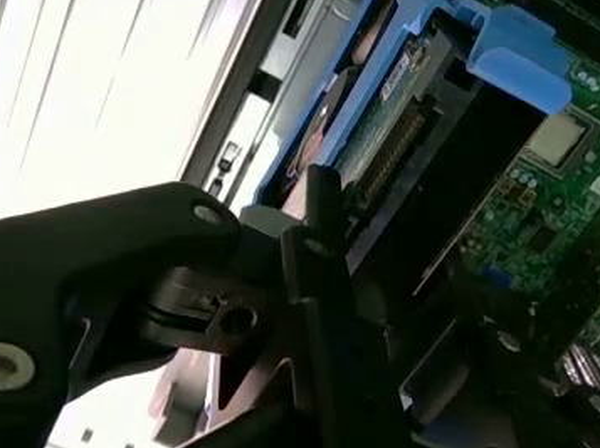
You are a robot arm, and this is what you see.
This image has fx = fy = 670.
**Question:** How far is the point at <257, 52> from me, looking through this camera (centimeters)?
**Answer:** Close to 27.5cm.

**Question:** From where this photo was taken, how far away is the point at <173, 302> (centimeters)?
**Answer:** Close to 10.5cm.

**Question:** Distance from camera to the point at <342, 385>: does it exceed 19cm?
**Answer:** No.

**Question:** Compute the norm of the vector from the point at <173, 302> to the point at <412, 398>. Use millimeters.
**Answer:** Close to 52mm.

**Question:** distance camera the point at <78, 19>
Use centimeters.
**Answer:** Somewhere near 44.3cm.

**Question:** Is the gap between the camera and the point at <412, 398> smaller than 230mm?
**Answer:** Yes.

